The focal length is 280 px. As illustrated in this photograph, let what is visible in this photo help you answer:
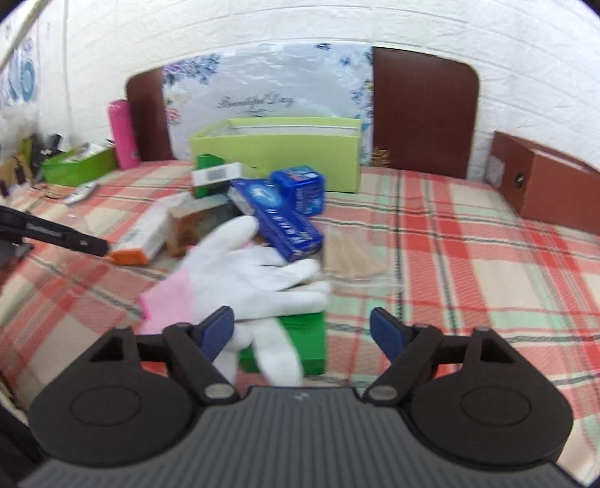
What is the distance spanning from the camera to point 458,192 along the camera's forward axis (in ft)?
1.354

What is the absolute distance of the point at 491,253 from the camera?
287 millimetres

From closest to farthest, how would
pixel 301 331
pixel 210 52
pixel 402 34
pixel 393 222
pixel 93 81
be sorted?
pixel 301 331, pixel 393 222, pixel 402 34, pixel 210 52, pixel 93 81

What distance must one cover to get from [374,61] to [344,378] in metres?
0.511

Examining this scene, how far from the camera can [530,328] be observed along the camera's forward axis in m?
0.188

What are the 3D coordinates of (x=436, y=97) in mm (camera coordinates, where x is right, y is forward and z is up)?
(256, 428, 274)

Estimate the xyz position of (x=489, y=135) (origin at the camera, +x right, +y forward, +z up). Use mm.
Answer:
(389, 447, 221)

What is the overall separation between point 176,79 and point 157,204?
397mm

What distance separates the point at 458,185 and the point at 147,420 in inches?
20.68

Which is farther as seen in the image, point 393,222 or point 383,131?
point 383,131

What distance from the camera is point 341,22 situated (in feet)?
1.361

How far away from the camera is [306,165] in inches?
15.98

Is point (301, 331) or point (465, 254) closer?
point (301, 331)

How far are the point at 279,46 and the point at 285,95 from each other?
0.107 m

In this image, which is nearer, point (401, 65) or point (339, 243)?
point (339, 243)

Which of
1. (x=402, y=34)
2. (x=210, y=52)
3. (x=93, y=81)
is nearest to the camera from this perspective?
(x=402, y=34)

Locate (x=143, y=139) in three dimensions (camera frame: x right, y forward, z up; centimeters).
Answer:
(-43.8, 64.9, 28.7)

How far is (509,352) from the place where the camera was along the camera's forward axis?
0.215 ft

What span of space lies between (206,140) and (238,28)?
303mm

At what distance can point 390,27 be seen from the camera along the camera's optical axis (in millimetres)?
396

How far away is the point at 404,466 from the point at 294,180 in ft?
1.061

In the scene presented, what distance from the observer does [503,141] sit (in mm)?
395

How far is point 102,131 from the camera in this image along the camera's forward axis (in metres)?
0.690
